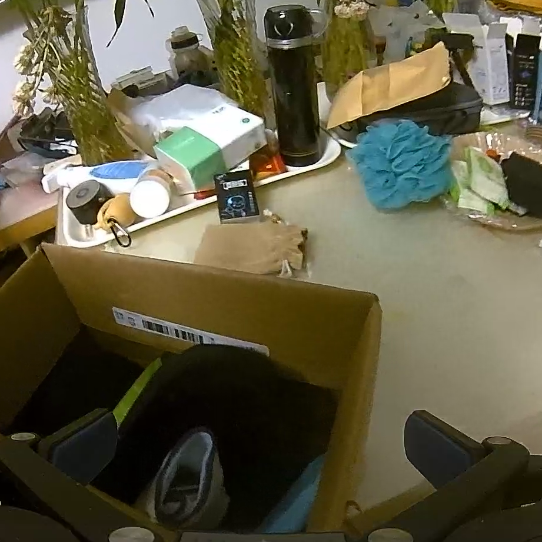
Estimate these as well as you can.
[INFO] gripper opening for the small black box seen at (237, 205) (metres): 0.05
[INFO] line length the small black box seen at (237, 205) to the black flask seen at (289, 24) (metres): 0.24
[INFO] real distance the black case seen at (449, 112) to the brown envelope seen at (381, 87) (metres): 0.11
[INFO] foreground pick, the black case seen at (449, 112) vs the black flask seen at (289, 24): black flask
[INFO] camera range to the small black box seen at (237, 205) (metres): 0.53
